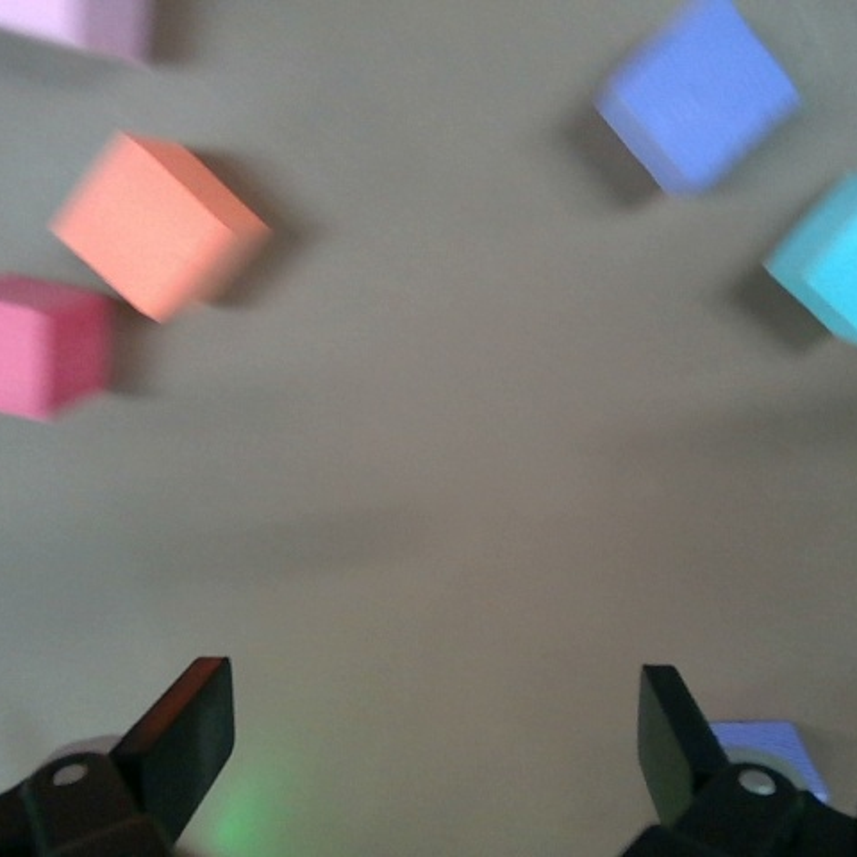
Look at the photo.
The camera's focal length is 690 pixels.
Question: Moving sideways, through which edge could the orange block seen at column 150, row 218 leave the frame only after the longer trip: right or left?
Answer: right

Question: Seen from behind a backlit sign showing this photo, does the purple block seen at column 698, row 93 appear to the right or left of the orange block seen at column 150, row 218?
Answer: left

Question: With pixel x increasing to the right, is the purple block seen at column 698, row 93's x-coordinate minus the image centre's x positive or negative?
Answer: positive

